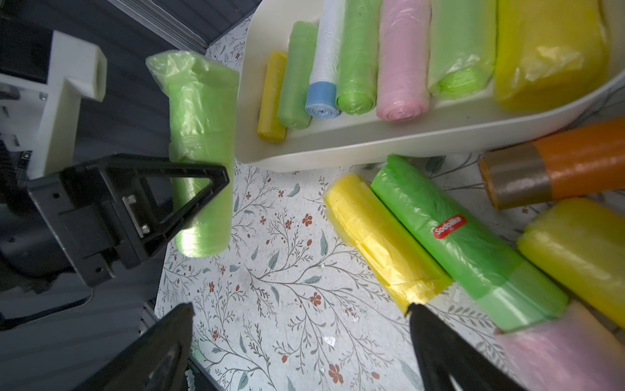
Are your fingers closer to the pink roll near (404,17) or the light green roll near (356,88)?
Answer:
light green roll
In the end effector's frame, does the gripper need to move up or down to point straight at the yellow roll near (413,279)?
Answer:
down
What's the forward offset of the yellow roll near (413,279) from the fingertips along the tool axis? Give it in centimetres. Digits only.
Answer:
6.7
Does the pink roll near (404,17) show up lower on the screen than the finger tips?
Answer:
no
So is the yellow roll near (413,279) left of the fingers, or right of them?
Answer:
right
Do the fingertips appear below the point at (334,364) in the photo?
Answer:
no
